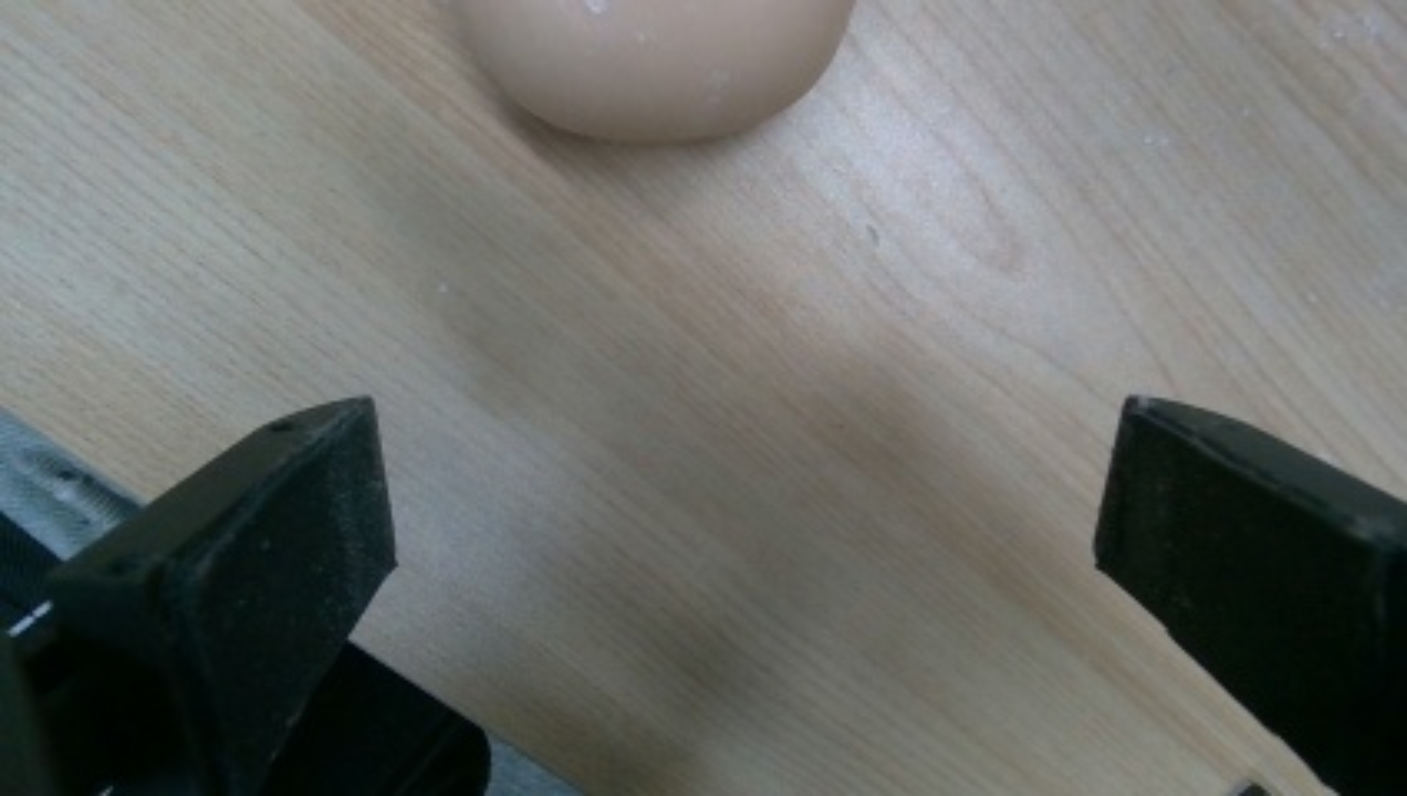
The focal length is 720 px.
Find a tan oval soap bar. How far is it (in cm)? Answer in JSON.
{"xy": [632, 71], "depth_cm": 9.3}
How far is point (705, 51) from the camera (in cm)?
9.2
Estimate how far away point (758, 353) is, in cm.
11.8
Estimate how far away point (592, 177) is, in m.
0.111
